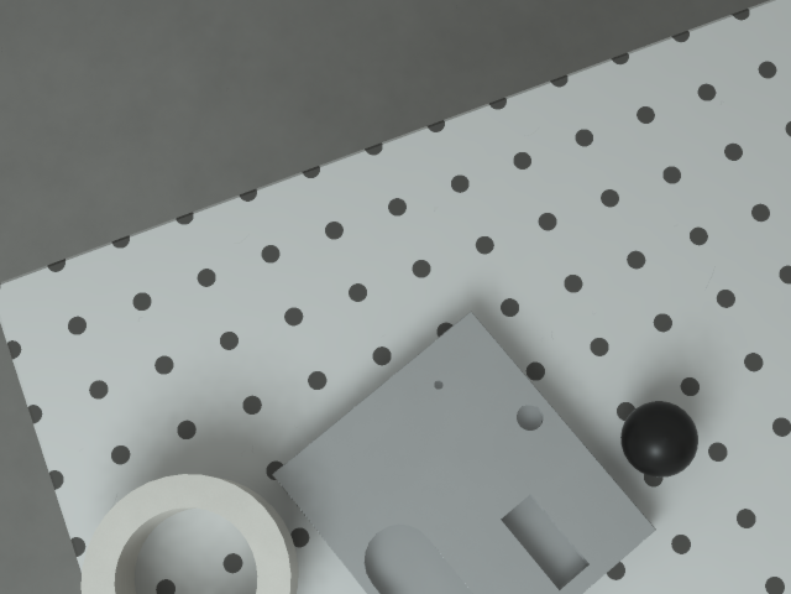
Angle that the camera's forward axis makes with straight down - 10°
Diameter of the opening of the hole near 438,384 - 0.5 cm
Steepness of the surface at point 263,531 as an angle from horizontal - 0°
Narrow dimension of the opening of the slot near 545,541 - 2.2 cm
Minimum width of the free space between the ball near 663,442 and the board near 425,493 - 1.3 cm
